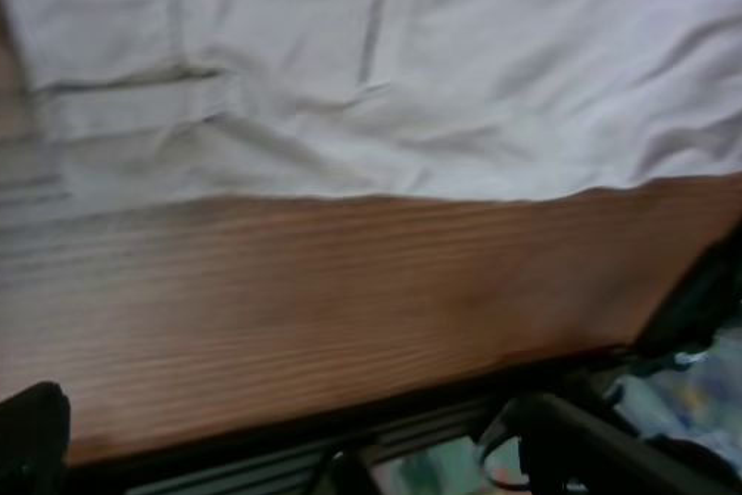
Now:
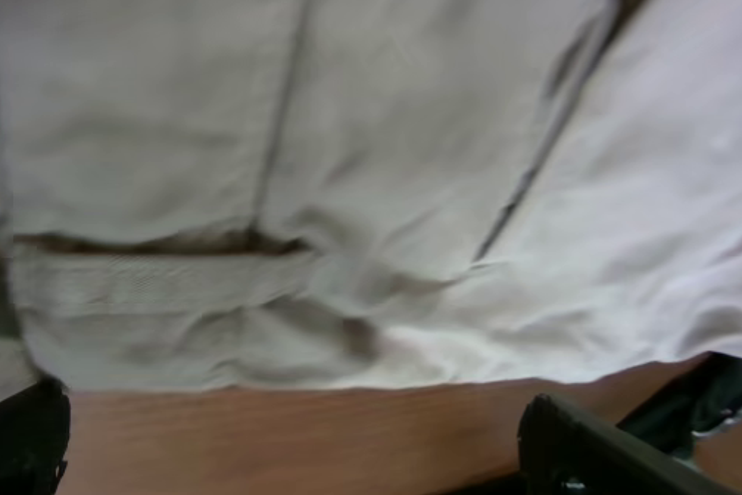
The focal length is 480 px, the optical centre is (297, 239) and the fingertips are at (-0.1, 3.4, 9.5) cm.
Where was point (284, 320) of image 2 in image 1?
[227, 135]
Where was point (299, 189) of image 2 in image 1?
[198, 28]
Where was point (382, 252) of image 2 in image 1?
[281, 78]
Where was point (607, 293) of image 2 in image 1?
[506, 107]
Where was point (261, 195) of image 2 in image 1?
[179, 38]
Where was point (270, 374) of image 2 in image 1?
[230, 181]
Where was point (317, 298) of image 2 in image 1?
[250, 119]
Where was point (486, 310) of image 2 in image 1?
[388, 124]
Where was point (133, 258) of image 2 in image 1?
[108, 90]
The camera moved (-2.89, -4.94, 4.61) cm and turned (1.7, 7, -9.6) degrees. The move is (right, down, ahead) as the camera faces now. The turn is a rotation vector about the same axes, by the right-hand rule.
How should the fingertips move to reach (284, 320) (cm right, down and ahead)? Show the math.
In image 1: (227, 135)
Lens distortion: small
With the camera's turn undone = (227, 135) rotated by (-1.7, -7, 9.6) degrees = (184, 132)
Disparity in y = 132 - 320 = -188 px
Pixels from centre = 132 - 239 = -107 px
Depth = (focal length * move down - pixels from centre * move ahead) / disparity = (480 * (-4.94) - (-107) * 4.61) / (-188) = (-2371.2 - (-493.27)) / (-188) = -1877.93 / (-188) = 10.0 cm
Right of the camera = (x - centre x) * depth / focal length = (284 - 297) * 10.0 / 480 = -0.3 cm
Down from the camera = (y - centre y) * depth / focal length = (320 - 239) * 10.0 / 480 = 1.7 cm
Offset = (right, down, depth) - fingertips = (-0.3, 1.7, 10.0) - (-0.1, 3.4, 9.5) = (-0.2, -1.7, 0.5) cm
Between the fingers? maybe
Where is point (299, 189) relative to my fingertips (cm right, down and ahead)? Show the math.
In image 1: (198, 28)
Lens distortion: small
With the camera's turn undone = (198, 28) rotated by (-1.7, -7, 9.6) degrees = (174, 20)
Disparity in y = 20 - 189 = -169 px
Pixels from centre = 20 - 239 = -219 px
Depth = (focal length * move down - pixels from centre * move ahead) / disparity = (480 * (-4.94) - (-219) * 4.61) / (-169) = (-2371.2 - (-1009.59)) / (-169) = -1361.61 / (-169) = 8.1 cm
Right of the camera = (x - centre x) * depth / focal length = (299 - 297) * 8.1 / 480 = 0.0 cm
Down from the camera = (y - centre y) * depth / focal length = (189 - 239) * 8.1 / 480 = -0.8 cm
Offset = (right, down, depth) - fingertips = (0.0, -0.8, 8.1) - (-0.1, 3.4, 9.5) = (0.1, -4.2, -1.4) cm
Between the fingers? no
